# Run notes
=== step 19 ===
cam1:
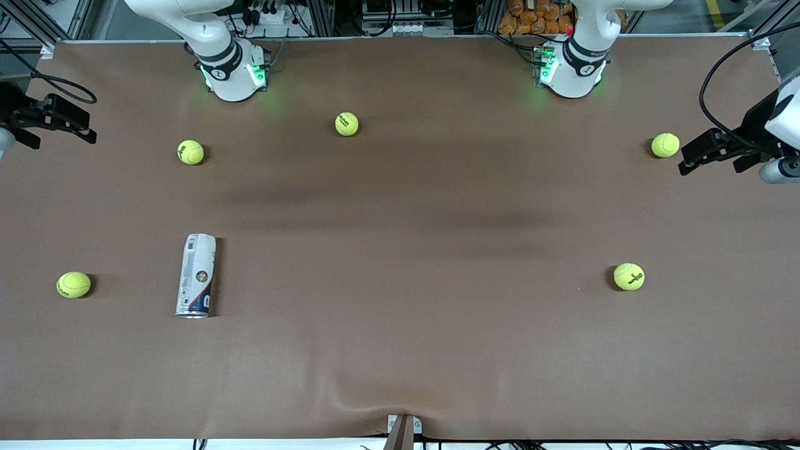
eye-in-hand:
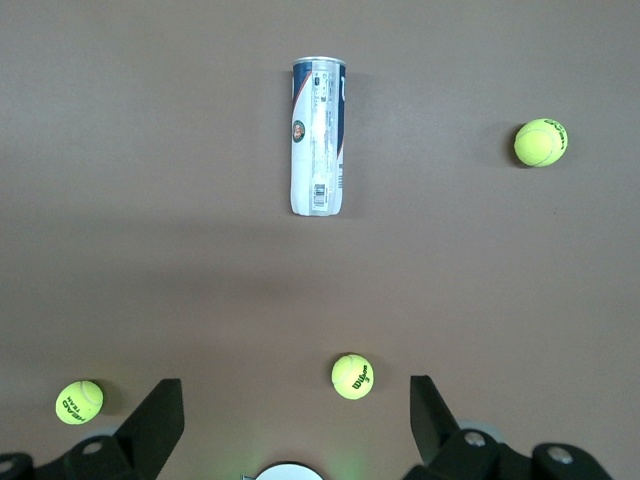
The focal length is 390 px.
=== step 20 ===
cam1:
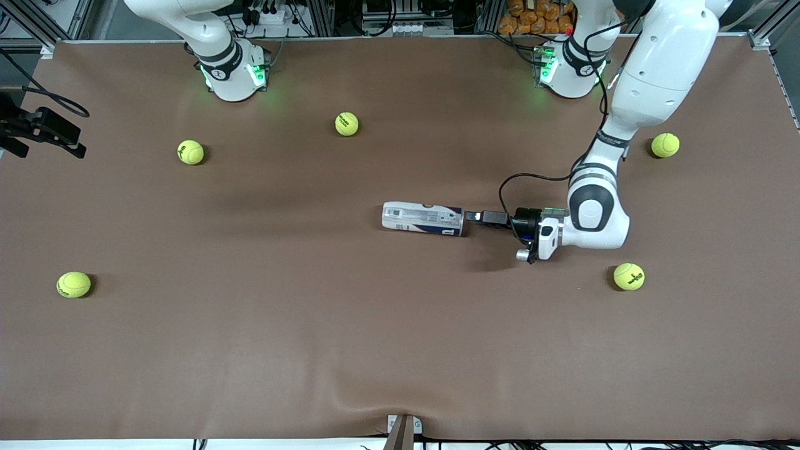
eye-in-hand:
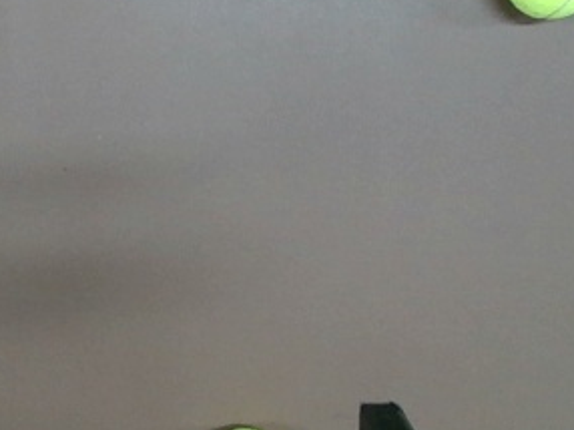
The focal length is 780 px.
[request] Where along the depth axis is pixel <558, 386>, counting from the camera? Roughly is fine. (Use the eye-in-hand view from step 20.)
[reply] 71 cm
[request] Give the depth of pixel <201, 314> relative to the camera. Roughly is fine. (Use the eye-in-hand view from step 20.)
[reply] 65 cm
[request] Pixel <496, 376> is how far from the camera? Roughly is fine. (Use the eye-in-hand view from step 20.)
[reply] 70 cm
